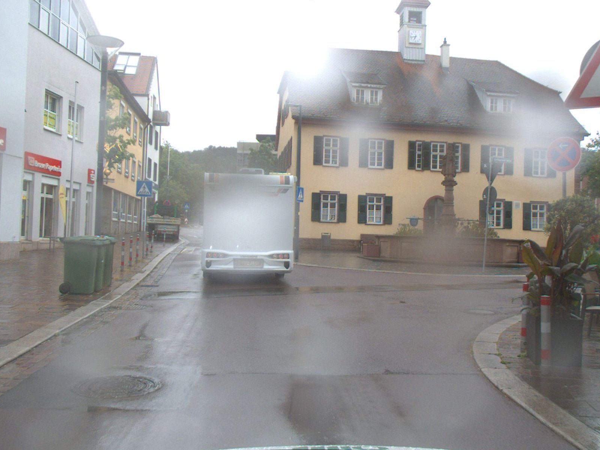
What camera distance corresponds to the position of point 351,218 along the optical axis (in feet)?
113

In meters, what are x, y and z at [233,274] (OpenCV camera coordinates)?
(-1.60, 1.13, 14.51)

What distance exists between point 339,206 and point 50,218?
15.2 metres

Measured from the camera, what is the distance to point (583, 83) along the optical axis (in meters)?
5.00

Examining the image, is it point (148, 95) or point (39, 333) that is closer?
point (39, 333)

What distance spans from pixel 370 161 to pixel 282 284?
69.1ft

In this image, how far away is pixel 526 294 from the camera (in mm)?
6609

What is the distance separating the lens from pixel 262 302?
1163 cm

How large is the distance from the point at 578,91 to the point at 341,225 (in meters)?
29.3

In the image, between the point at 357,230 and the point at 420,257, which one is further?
the point at 357,230

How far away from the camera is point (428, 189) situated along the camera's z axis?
35.0 meters

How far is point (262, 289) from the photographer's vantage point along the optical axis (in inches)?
566

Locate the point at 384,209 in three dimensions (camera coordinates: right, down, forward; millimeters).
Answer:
(4845, -829, 34746)

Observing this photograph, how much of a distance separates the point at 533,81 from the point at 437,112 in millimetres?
31797

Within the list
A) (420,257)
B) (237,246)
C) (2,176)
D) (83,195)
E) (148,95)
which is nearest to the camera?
(237,246)

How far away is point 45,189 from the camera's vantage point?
26.2 m

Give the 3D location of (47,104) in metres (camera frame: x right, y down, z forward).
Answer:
(-10.96, -5.00, 26.42)

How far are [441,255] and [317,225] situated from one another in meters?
12.2

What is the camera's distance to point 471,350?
296 inches

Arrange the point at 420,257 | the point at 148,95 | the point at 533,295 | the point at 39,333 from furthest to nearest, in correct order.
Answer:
the point at 148,95 → the point at 420,257 → the point at 39,333 → the point at 533,295

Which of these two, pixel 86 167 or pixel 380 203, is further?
pixel 380 203

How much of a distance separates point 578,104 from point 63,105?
2593cm

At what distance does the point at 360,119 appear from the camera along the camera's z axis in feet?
112
